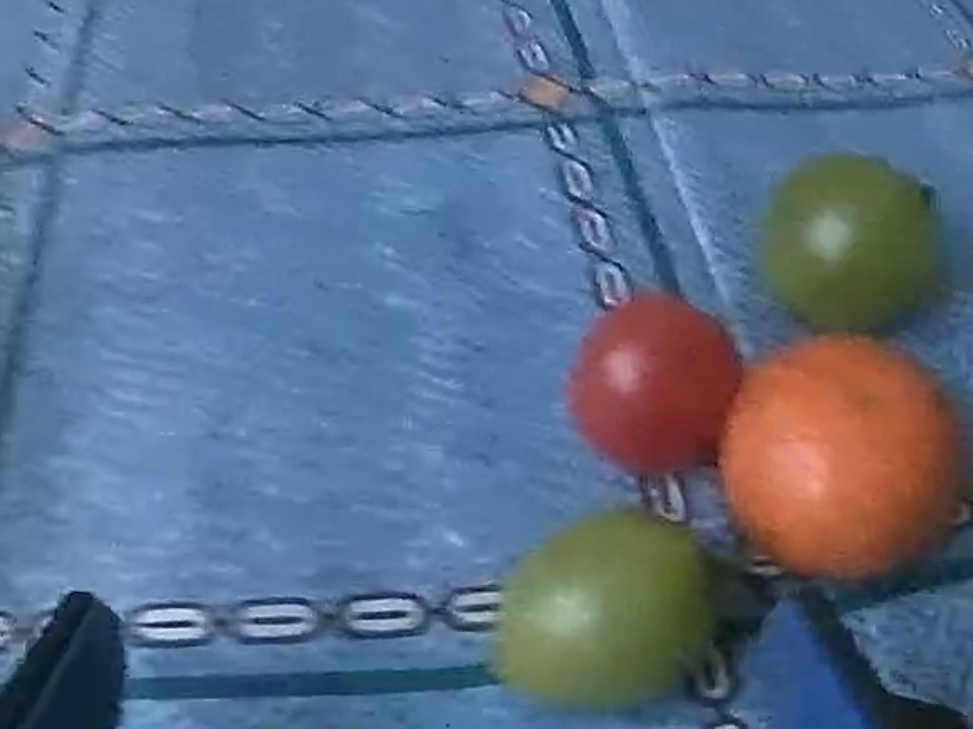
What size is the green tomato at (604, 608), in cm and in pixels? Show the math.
Actual size ≈ 2.8 cm
Edges: (500, 608), (712, 608)
Apparent size = 712 - 500 = 212 px
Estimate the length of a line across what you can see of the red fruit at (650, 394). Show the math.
Actual size ≈ 2.8 cm
Edges: (616, 463), (694, 307)
Apparent size = √((694 - 616)² + (463 - 307)²) = 174 px
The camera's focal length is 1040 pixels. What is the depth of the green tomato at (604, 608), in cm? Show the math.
Depth = focal length · actual size / apparent size = 1040 · 2.8 / 212 = 13.7 cm
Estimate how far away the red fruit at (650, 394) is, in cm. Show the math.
Depth = focal length · actual size / apparent size = 1040 · 2.8 / 174 = 16.7 cm
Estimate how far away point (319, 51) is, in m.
0.254
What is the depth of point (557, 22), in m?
0.264
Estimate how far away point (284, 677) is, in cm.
14.3
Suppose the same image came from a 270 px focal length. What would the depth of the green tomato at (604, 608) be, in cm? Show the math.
Depth = focal length · actual size / apparent size = 270 · 2.8 / 212 = 3.6 cm
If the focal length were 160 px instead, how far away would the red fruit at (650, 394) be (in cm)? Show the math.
Depth = focal length · actual size / apparent size = 160 · 2.8 / 174 = 2.6 cm
